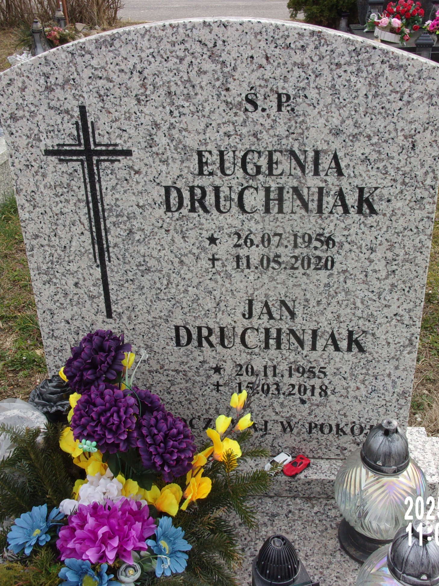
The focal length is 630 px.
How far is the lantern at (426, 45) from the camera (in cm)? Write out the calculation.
Opposite edges: (426, 31), (426, 58)
True span ≈ 23.8 cm
Span in the image = 58 − 31 = 27 px
Depth = focal length × true span / span in the image = 630 × 23.8 / 27 = 555.3 cm
